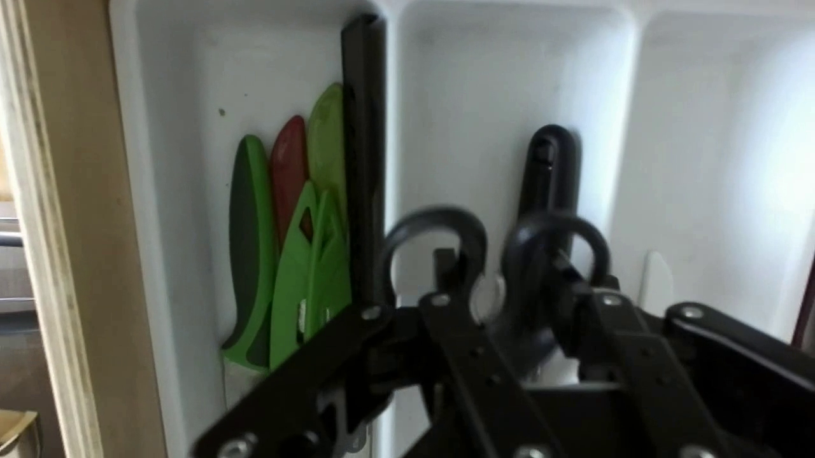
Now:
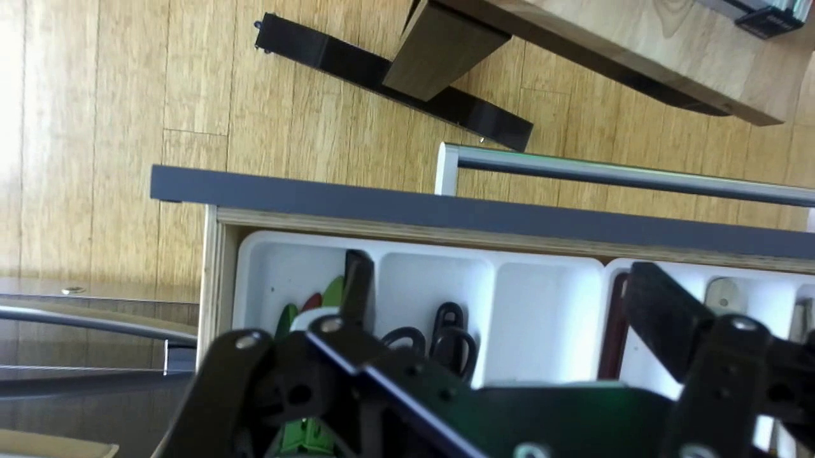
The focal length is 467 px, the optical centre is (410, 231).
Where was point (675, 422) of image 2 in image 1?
on the gripper
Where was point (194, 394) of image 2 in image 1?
on the gripper
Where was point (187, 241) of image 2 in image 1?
hidden
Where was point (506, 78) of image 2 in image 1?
out of view
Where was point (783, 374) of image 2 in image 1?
on the gripper
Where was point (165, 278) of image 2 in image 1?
hidden
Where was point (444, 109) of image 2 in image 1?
out of view
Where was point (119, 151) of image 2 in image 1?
hidden
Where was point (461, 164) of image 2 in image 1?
out of view
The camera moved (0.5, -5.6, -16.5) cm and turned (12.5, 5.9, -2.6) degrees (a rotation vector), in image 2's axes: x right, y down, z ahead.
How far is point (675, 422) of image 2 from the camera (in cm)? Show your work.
Same point in image 1: it moves with the camera, so can't triangulate
Depth: about 7.6 cm
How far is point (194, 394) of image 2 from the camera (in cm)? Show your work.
Same point in image 1: it moves with the camera, so can't triangulate
Depth: about 9.2 cm
